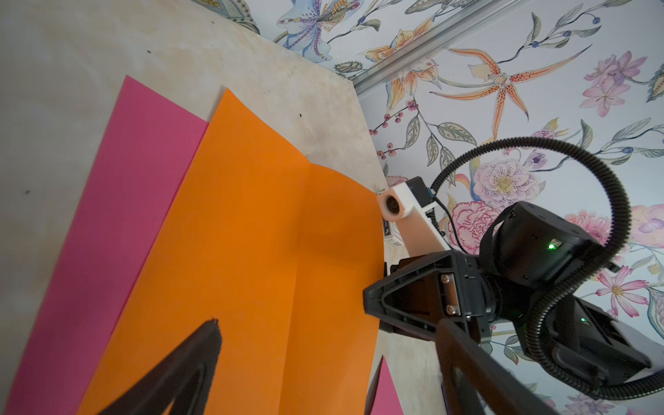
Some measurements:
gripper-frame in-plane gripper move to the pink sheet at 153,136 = 4.0 inches to the left and 2.3 inches up
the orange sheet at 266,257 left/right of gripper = left
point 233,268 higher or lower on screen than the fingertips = higher
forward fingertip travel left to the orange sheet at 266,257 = 3.2 inches
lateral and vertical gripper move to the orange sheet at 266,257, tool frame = 1.9 inches to the left and 1.1 inches down
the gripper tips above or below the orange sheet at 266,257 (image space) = below
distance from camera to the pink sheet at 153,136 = 5.3 inches
